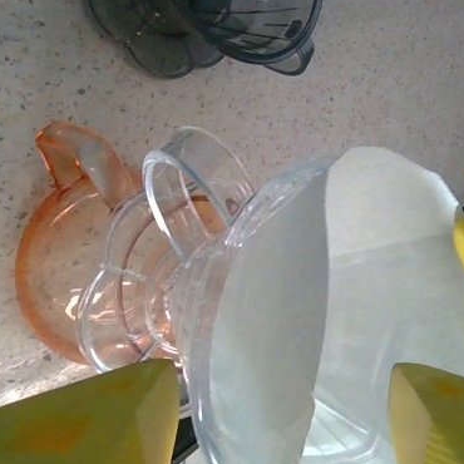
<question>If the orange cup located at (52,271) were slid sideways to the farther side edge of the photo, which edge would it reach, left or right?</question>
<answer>right</answer>
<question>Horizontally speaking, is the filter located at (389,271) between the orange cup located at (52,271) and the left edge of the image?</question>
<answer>no</answer>
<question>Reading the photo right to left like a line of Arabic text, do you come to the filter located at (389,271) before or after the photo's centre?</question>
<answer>before</answer>
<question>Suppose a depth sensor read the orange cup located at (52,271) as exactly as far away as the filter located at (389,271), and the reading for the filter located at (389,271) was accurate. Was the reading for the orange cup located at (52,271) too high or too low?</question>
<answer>too low</answer>
